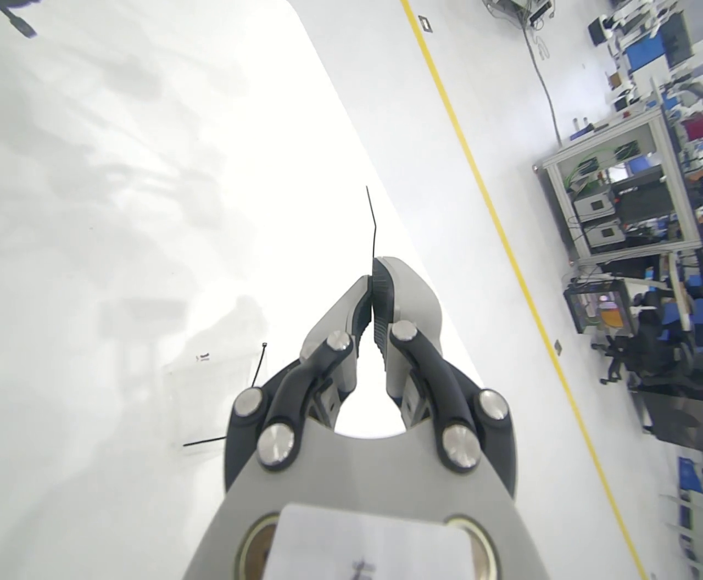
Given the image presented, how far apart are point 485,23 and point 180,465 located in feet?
12.468

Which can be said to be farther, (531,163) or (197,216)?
(531,163)

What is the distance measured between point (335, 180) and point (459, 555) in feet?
1.458

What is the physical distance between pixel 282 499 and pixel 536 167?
3.366m

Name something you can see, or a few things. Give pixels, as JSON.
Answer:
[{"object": "thin black zip tie", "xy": [374, 219]}]

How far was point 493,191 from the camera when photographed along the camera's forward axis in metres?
2.097

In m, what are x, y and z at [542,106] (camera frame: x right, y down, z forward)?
(2.106, -2.043, 3.029)

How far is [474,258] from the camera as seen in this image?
5.878 feet

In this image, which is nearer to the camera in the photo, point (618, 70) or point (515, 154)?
point (515, 154)

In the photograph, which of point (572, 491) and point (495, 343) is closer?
point (495, 343)

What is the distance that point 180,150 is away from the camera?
30.4 centimetres

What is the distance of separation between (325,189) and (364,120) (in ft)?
4.076

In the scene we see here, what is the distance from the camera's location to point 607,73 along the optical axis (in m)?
4.435

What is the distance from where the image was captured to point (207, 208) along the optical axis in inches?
12.16

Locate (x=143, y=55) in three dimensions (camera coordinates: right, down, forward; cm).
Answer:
(-28.1, -26.5, 29.9)

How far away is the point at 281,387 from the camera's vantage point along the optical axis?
2.82 inches

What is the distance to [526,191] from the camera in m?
2.450

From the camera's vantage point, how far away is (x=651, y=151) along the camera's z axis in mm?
2076
